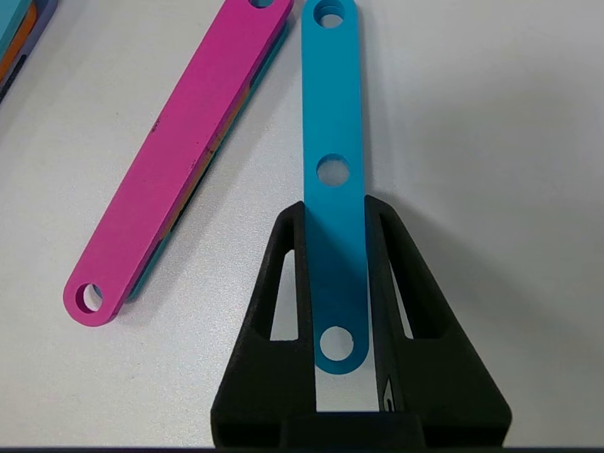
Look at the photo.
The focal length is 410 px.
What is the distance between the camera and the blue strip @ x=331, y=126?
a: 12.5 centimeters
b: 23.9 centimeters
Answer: a
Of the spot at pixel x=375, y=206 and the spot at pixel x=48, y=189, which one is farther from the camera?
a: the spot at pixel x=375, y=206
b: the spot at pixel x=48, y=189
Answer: b
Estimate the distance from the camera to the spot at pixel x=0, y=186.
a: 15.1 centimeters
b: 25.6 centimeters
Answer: a
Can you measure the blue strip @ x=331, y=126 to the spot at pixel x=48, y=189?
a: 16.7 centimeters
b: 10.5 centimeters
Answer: b
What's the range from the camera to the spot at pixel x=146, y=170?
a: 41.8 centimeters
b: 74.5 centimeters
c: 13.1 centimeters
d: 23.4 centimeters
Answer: c
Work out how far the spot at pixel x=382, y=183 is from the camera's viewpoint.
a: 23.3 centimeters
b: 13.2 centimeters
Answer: b
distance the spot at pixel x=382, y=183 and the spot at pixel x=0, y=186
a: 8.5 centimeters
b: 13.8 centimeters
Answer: b
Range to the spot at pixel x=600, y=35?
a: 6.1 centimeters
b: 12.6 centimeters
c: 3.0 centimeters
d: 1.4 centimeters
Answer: b
